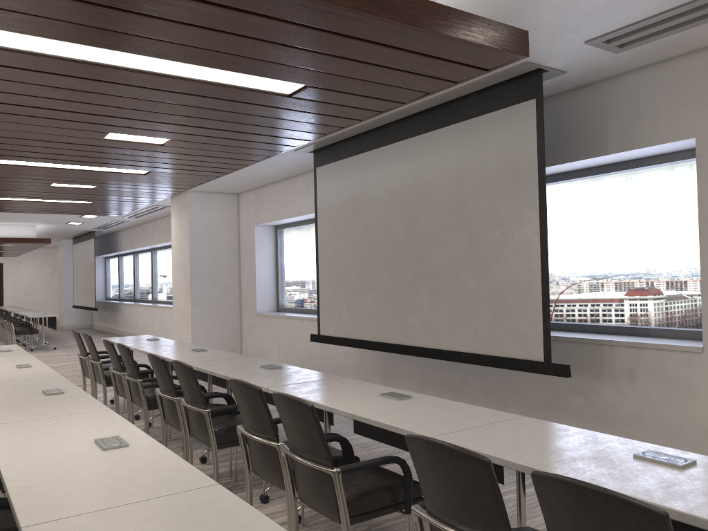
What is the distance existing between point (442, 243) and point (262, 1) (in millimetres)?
3370

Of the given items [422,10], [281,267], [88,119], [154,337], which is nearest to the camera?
[422,10]

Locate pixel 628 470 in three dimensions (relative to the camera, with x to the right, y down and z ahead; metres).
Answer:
(0.91, 0.68, 2.04)

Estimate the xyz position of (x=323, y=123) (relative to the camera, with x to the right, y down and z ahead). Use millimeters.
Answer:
(-202, -934, 4021)

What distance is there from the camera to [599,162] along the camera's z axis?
504 cm

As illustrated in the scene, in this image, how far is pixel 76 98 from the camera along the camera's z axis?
3348 mm

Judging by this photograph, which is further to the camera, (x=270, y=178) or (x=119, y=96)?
(x=270, y=178)

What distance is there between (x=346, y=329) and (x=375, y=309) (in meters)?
0.59

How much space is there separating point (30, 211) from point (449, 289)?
619cm

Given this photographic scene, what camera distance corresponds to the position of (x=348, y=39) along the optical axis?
103 inches

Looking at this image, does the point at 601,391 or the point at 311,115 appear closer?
the point at 311,115

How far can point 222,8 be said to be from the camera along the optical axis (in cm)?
229

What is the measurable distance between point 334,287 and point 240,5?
184 inches

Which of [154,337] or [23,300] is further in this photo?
[23,300]

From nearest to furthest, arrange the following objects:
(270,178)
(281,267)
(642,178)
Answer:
(642,178) → (270,178) → (281,267)

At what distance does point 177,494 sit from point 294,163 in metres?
6.26

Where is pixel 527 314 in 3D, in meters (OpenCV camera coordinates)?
(1.30, 0.36, 4.57)

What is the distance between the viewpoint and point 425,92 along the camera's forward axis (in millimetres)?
3420

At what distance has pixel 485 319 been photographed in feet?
16.1

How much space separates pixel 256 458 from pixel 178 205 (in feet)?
25.5

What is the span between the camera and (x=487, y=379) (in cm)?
576

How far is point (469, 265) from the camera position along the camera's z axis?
5.06 metres

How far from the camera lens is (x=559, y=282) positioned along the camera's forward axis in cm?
559
